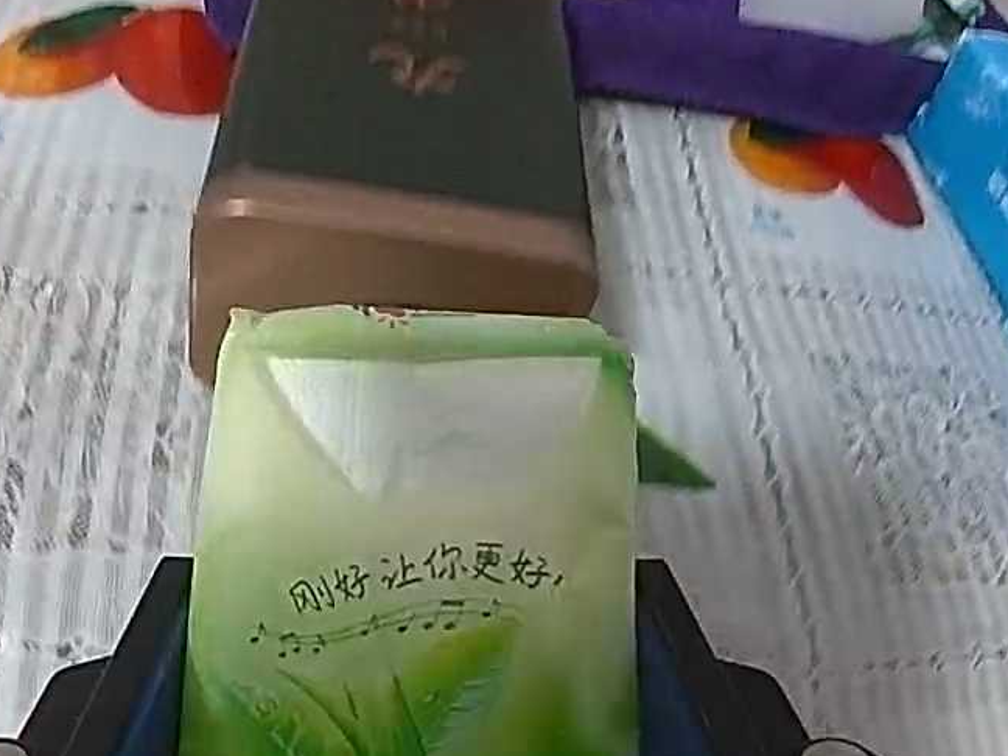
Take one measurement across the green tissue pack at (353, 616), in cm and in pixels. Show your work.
Actual size ~ 5.0 cm
Opposite edges: (190, 608), (632, 631)
Size in the image = sqrt((632 - 190)**2 + (631 - 608)**2) = 443 px
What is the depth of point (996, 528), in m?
0.236
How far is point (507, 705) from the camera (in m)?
0.098
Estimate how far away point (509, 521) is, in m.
0.107
